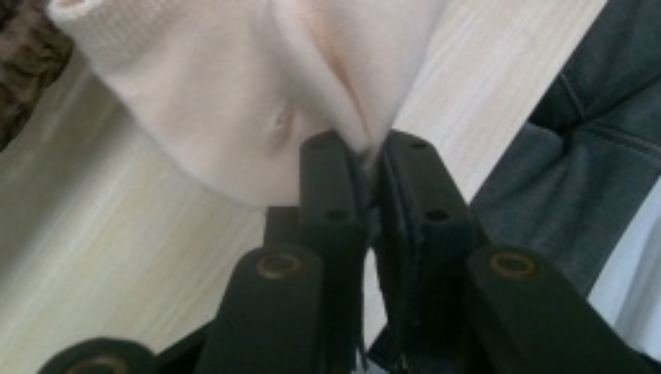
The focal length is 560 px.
I want to know how far the spot at (657, 233) is from the camera. Give it in cm.

~38.2cm

I want to know how far the spot at (657, 150) is from the camera. Give it in cm.

~39.0cm

I want to know how far the spot at (205, 27) is from the camera. Give it in cm.

~12.2cm

I want to know how far the spot at (535, 114) is from the camera. Give it in cm.

~44.0cm

